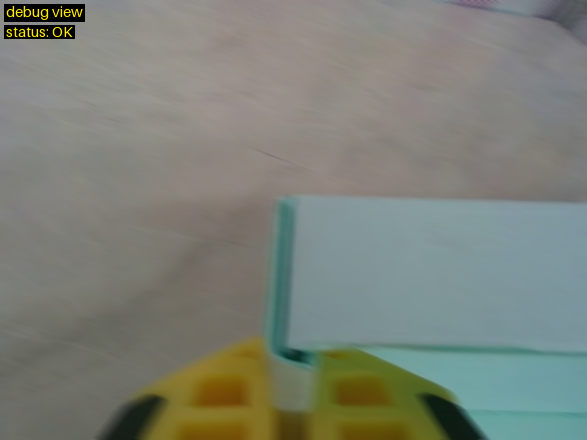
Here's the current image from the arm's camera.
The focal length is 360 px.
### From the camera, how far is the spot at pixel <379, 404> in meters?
0.067 m.

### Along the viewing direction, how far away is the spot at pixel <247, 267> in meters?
0.173 m.

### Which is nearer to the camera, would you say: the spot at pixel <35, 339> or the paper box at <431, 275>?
The paper box at <431, 275>.

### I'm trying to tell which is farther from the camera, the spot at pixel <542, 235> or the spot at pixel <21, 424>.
The spot at pixel <21, 424>.

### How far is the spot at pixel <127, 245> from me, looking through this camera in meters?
0.163 m.

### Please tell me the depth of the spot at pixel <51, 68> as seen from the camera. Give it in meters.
0.212 m.

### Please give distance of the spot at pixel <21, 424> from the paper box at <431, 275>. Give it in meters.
0.138 m.

